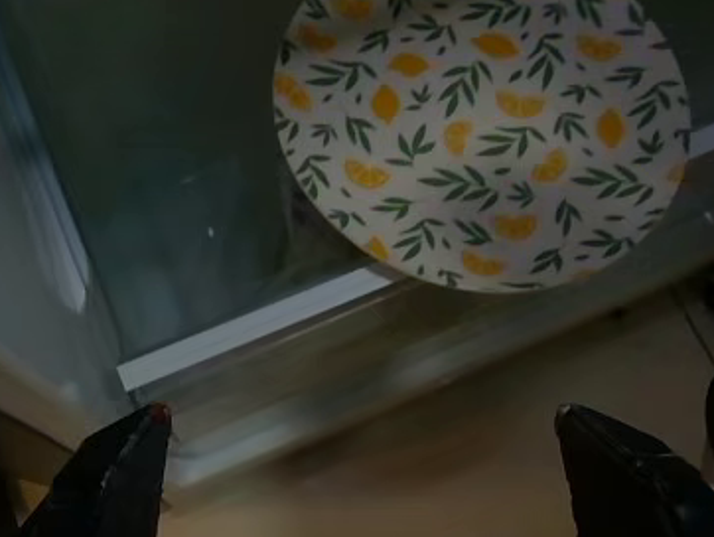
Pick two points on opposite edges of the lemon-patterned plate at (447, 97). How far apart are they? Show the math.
True size ≈ 13.0 cm
Edges: (287, 36), (676, 185)
Size in the image = √((676 − 287)² + (185 − 36)²) = 417 px
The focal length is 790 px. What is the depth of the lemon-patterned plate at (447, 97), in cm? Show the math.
Depth = focal length × true size ÷ size in the image = 790 × 13.0 ÷ 417 = 24.6 cm
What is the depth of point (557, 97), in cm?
25.2
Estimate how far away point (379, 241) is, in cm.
23.6
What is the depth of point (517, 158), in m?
0.246
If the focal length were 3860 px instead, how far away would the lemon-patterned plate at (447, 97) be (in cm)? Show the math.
Depth = focal length × true size ÷ size in the image = 3860 × 13.0 ÷ 417 = 120.3 cm
